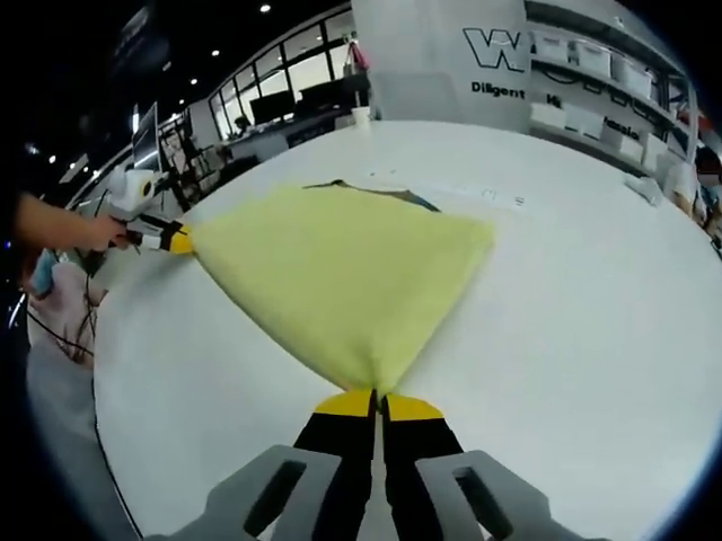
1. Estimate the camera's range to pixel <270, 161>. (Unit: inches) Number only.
24.0
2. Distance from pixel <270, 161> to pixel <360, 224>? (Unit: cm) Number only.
56.3
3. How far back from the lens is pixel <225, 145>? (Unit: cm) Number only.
353.8
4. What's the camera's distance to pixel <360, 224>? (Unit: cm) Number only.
24.5
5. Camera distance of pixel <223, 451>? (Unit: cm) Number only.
10.4
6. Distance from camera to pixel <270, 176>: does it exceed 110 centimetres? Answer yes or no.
no
